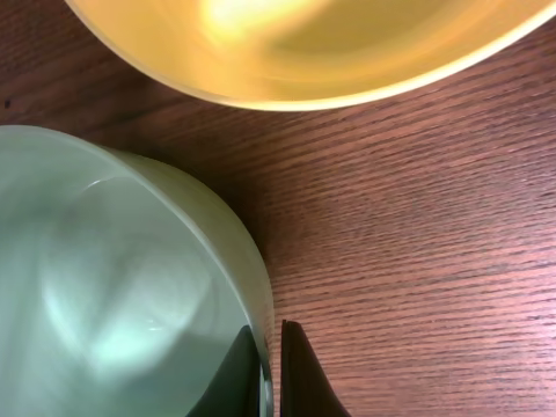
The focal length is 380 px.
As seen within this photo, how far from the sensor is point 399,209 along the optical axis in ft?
0.366

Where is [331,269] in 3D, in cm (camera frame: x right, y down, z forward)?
(1.7, 1.9, 12.1)

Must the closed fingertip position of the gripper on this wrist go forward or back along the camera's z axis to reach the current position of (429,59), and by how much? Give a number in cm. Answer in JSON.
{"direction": "back", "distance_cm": 2.7}

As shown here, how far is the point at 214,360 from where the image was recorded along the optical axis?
0.457 ft

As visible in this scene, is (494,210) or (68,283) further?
(68,283)

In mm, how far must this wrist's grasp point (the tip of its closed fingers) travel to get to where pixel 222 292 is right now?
41

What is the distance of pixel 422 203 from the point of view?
0.360 ft

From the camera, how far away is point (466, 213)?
0.108 metres

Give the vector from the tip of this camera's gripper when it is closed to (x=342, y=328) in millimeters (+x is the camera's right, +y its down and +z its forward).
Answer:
(26, 5, 29)

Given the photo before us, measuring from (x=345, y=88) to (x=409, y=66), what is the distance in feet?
0.041

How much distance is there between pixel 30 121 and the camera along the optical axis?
137 millimetres

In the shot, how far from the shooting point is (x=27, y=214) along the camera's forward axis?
13.7cm

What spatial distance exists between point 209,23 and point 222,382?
95 mm

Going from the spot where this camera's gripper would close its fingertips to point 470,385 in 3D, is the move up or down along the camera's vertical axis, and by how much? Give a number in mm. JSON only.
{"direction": "down", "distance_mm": 20}

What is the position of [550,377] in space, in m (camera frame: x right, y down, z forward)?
(0.079, 0.049, 0.112)

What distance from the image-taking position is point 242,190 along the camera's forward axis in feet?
0.400

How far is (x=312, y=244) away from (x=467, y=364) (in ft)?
0.194

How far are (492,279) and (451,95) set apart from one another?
5.3 cm

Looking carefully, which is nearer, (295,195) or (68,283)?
(295,195)

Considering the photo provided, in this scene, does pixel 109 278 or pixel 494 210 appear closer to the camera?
pixel 494 210

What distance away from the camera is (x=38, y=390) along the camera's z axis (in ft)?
0.462

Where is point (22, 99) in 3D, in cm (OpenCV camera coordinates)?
(-9.6, -4.1, 13.5)

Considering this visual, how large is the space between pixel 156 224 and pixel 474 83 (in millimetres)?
106

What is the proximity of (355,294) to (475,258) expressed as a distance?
0.119 feet

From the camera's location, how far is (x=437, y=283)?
0.373 feet
